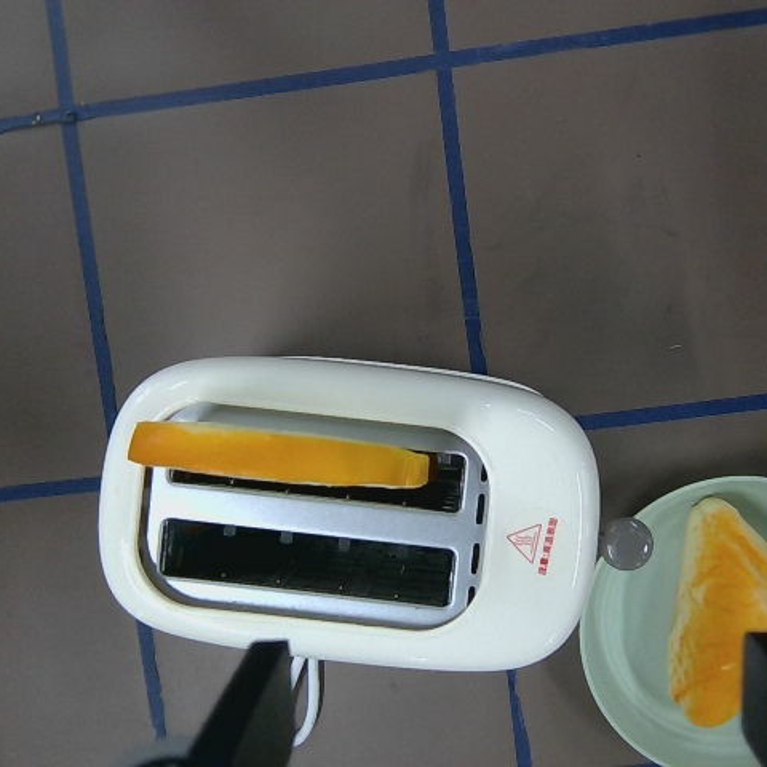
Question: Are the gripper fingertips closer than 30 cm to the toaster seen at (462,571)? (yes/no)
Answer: Yes.

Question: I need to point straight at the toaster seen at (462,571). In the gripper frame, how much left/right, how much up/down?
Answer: 1.0 cm left / 4.3 cm down.

